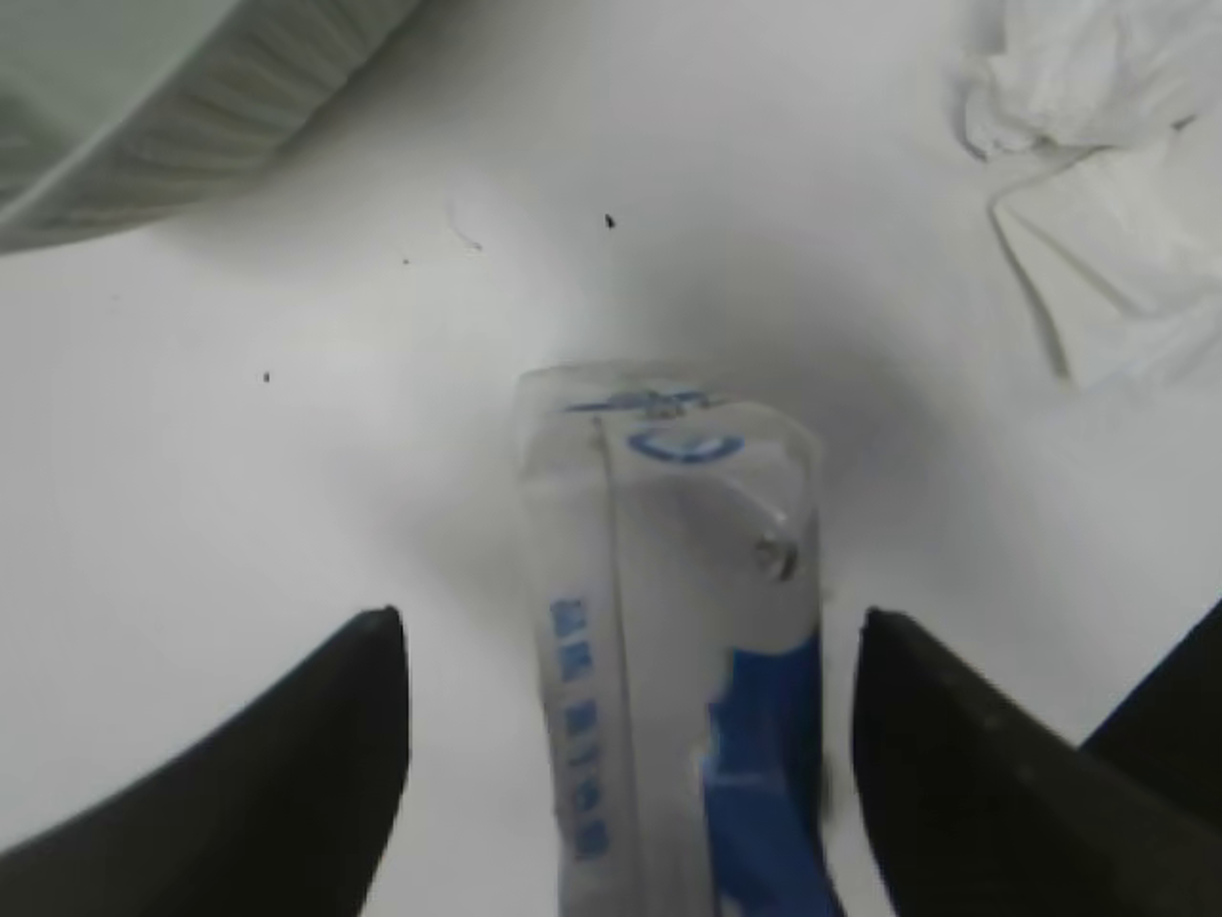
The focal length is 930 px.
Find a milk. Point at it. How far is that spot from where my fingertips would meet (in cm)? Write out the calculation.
Where the fingertips would meet: at (633, 684), depth ≈ 12.0 cm
Milk: at (669, 631), depth ≈ 10.8 cm
Forward = object depth - fingertip depth = 10.8 - 12.0 = -1.2 cm
Right of the fingertips ≈ 0.4 cm
Down from the fingertips ≈ -0.9 cm
Straight-line distance = sqrt(forward^2 + right^2 + down^2) = sqrt((-1.2)^2 + 0.4^2 + (-0.9)^2) = 1.6 cm
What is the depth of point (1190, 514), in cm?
23.0
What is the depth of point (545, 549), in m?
0.11
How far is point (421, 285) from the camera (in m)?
0.21
